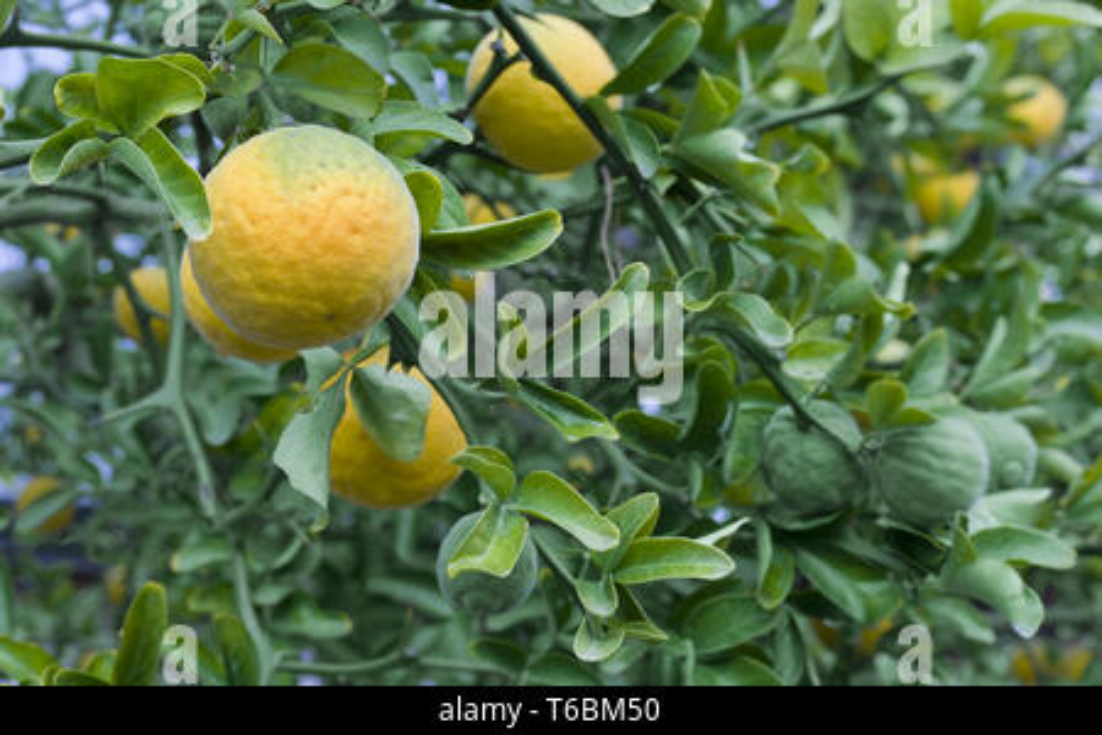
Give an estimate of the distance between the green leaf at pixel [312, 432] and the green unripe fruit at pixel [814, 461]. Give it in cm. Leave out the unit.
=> 14.6
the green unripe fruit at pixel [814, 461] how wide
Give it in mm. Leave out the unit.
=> 29
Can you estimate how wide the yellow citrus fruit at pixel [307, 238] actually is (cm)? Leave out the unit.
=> 4.7
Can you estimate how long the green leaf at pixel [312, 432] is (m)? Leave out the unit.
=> 0.033
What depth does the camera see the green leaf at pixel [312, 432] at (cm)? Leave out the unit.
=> 40.4
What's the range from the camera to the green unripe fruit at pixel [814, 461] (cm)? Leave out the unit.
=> 47.8
